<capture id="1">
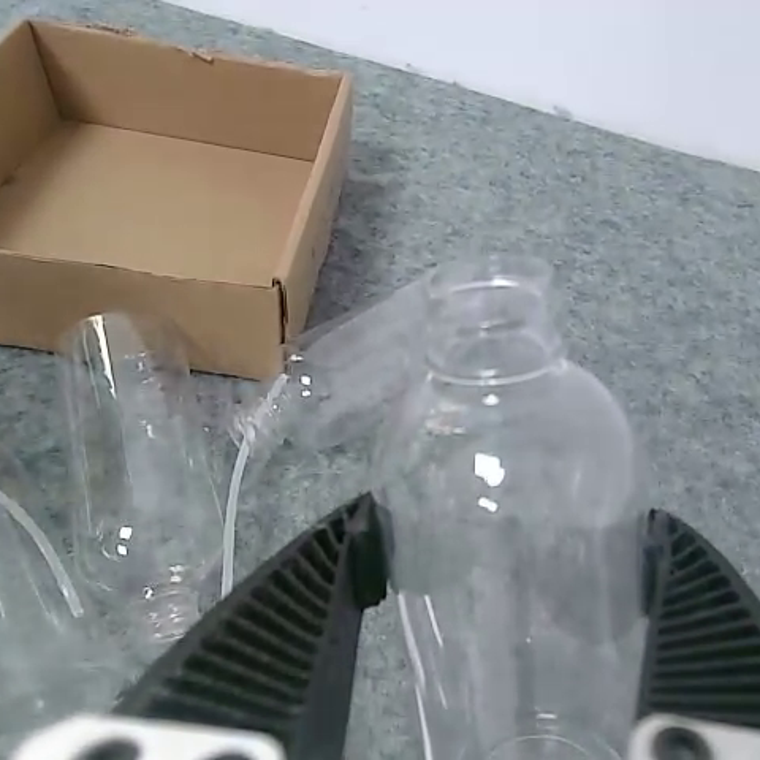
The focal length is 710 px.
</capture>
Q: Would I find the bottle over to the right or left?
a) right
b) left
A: b
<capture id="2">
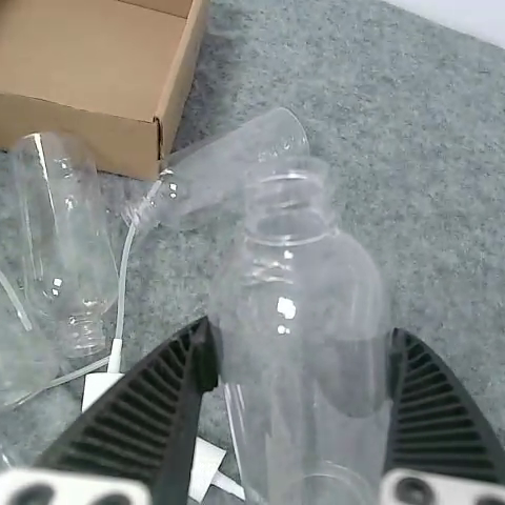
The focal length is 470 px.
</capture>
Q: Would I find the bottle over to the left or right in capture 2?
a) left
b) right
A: a
